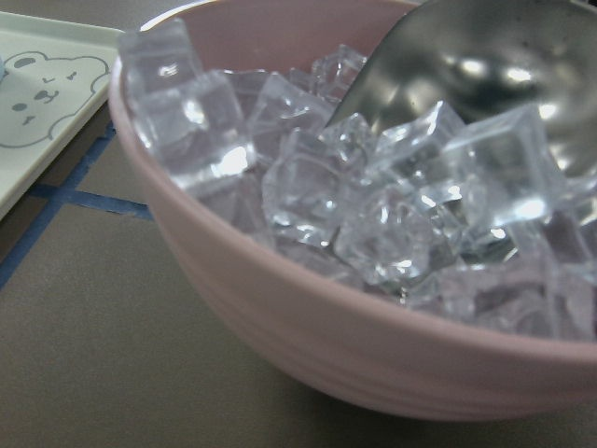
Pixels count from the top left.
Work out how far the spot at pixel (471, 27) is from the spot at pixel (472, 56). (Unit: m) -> My estimate is 0.012m.
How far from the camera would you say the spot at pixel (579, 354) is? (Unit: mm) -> I'd estimate 65mm.
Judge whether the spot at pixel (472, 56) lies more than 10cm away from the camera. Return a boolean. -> true
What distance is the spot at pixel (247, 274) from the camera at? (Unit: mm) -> Close to 89mm.
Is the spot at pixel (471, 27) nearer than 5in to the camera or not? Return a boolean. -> false
